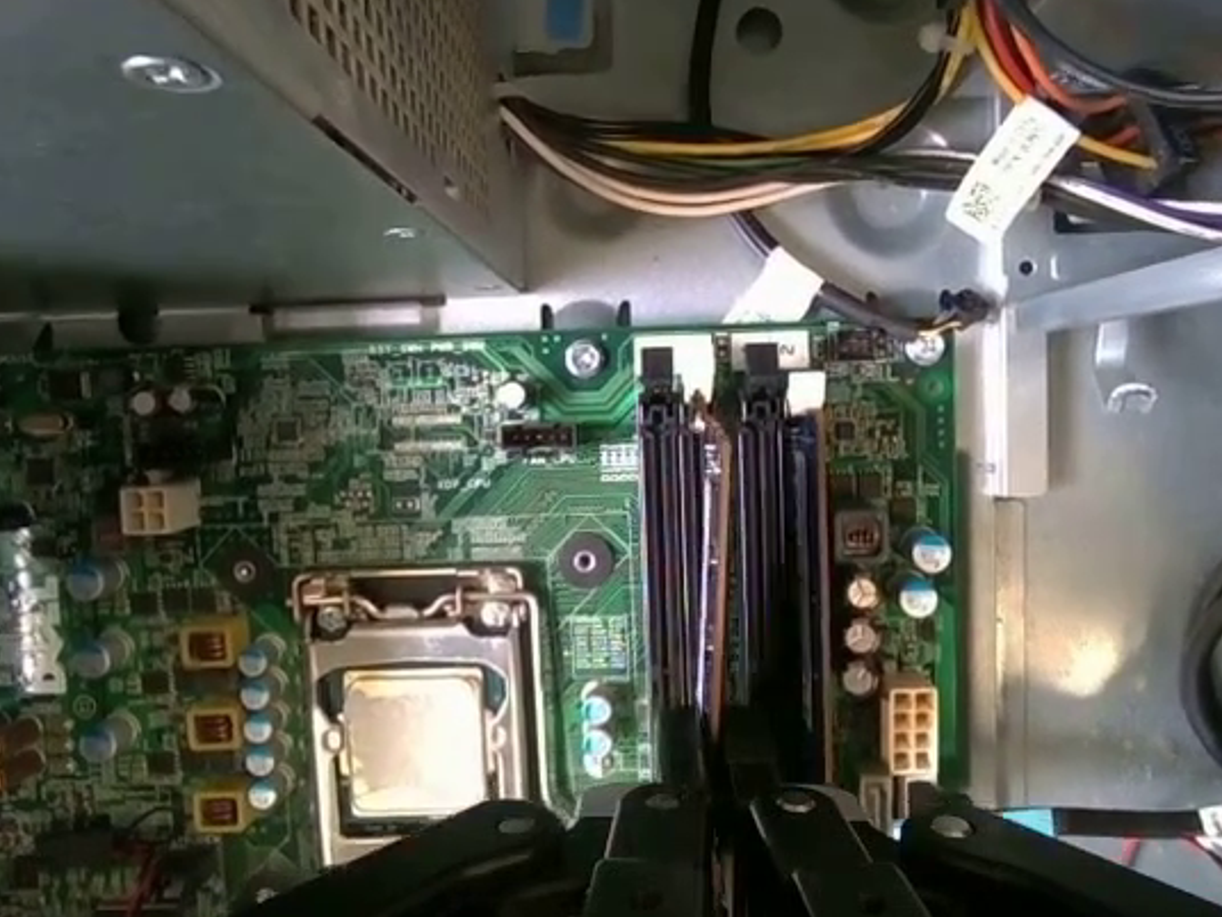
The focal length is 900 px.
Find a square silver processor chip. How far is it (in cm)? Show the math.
Pixel: (413, 717)
Edge pixels: (412, 666), (418, 815)
Size in pixels = √((418 - 412)² + (815 - 666)²) = 149 px
True size ≈ 3.3 cm
Depth = focal length · true size / size in pixels = 900 · 3.3 / 149 = 19.9 cm
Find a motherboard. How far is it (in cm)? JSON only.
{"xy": [261, 607], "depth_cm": 19.7}
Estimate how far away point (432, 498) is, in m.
0.195
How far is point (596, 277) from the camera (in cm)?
20.1
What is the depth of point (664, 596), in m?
0.178
